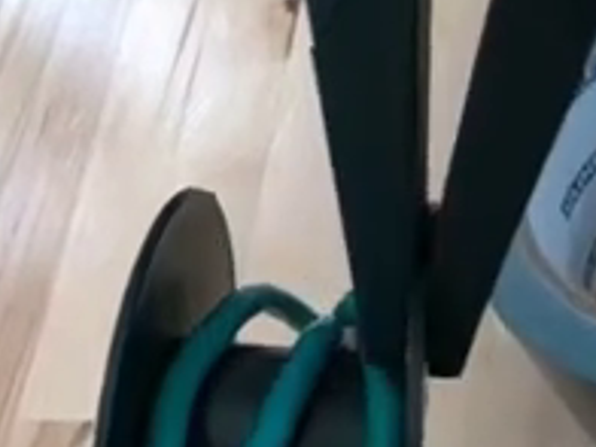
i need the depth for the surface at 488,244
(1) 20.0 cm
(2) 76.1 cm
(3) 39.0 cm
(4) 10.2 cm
(4) 10.2 cm
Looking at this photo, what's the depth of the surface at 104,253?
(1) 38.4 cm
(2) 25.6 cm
(1) 38.4 cm
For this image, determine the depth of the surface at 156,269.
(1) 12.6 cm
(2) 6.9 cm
(1) 12.6 cm
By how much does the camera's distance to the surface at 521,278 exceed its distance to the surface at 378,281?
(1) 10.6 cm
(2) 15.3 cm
(1) 10.6 cm
